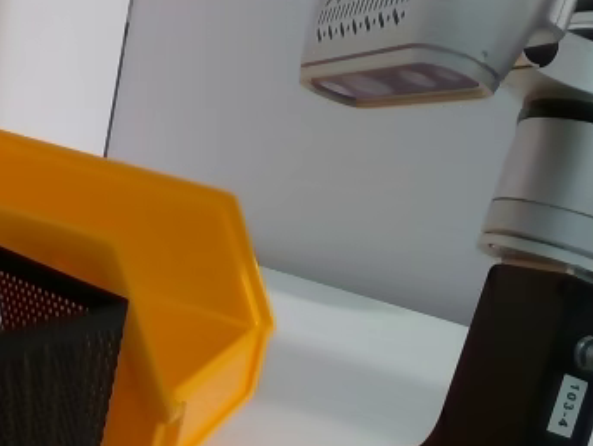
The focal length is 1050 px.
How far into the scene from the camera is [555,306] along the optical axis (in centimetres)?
29.9

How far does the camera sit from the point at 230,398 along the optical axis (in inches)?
19.28

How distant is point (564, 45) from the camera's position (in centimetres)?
30.3

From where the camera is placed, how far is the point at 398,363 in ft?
2.308

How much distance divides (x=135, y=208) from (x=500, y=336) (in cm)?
26.2

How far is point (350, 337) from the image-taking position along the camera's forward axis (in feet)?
2.414

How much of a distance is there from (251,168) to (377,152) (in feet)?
0.356

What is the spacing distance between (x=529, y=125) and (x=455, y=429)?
0.307ft

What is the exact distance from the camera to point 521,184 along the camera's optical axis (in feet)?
1.023

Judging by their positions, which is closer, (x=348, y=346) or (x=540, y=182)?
(x=540, y=182)

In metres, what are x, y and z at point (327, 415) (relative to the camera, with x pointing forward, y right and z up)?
(0.589, 0.017, -0.109)

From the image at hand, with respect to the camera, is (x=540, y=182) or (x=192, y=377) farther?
(x=192, y=377)

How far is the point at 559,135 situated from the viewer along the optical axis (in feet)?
1.005

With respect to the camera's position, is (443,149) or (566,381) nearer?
(566,381)

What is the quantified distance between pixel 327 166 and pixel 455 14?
0.598 metres

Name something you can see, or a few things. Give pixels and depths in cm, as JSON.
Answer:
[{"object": "pen holder", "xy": [33, 422], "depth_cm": 33.8}]

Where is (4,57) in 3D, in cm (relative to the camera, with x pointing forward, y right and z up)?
(72.9, -20.1, 11.3)

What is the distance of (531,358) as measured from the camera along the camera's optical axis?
0.983 feet
